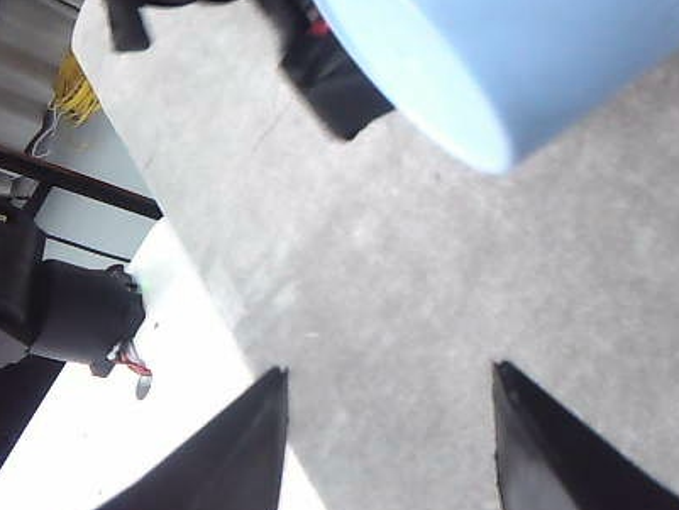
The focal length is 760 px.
greater camera distance (the spot at x=640, y=63, the spot at x=305, y=439) - The spot at x=305, y=439.
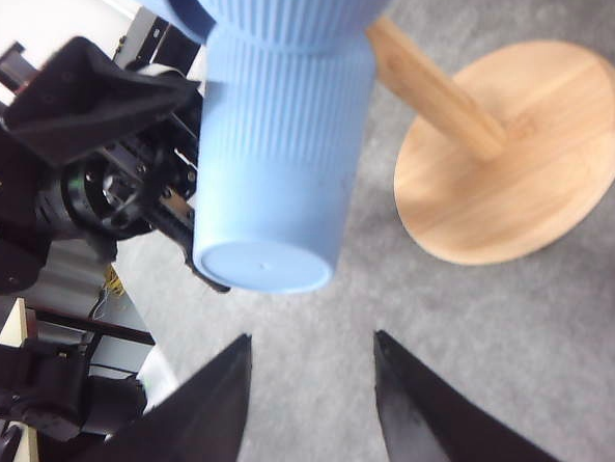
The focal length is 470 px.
greater camera distance (the spot at x=46, y=112, the spot at x=538, y=91) - The spot at x=538, y=91.
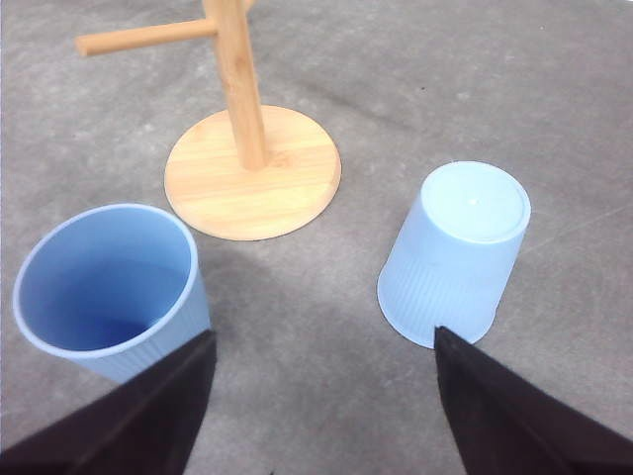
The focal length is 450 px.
greater camera distance (the spot at x=32, y=459, the spot at x=472, y=84) - The spot at x=472, y=84.
